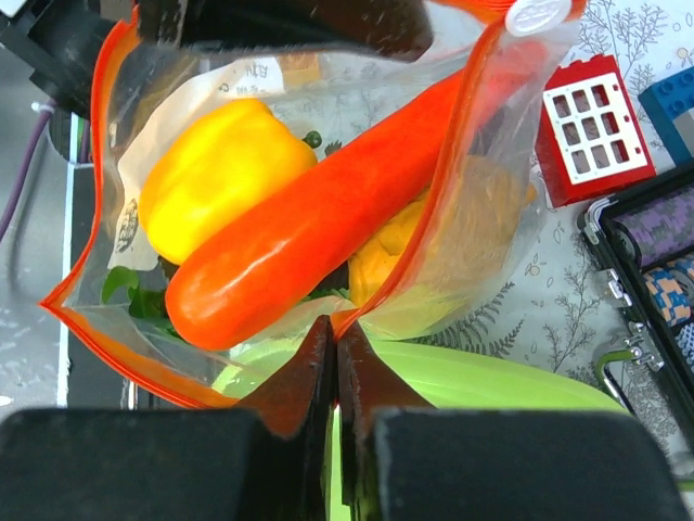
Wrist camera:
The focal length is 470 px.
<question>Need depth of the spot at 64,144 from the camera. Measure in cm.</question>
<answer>40.9 cm</answer>
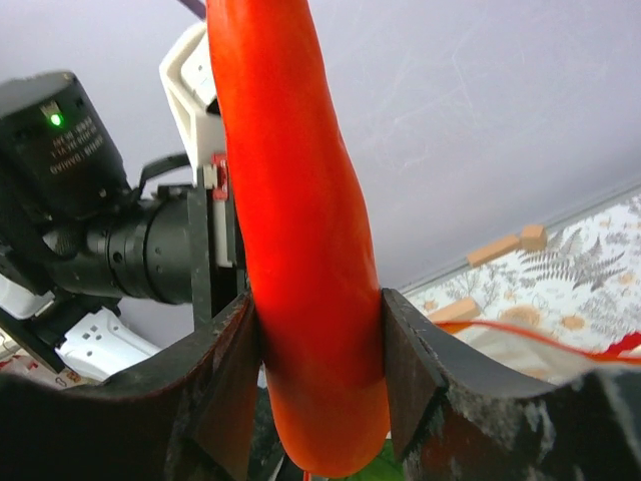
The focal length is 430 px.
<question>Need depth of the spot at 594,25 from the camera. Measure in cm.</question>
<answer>54.6 cm</answer>
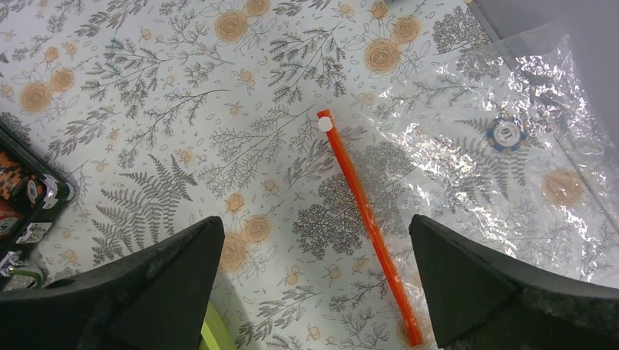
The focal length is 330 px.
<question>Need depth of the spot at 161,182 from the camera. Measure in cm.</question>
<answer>39.2 cm</answer>
